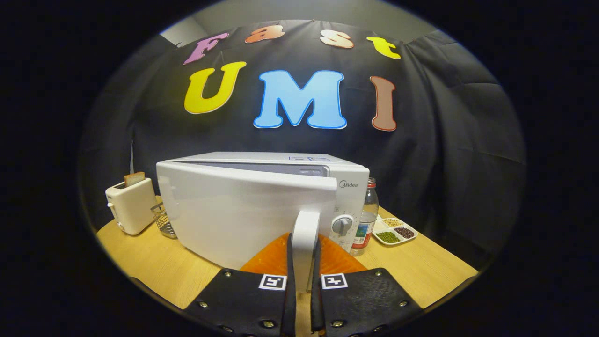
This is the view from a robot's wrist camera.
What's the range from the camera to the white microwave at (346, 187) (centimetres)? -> 24 cm
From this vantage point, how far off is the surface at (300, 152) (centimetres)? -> 55 cm
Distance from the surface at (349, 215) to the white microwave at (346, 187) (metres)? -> 0.06 m
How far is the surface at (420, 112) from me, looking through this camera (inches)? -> 21 in
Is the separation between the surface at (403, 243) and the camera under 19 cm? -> no
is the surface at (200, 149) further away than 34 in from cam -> no
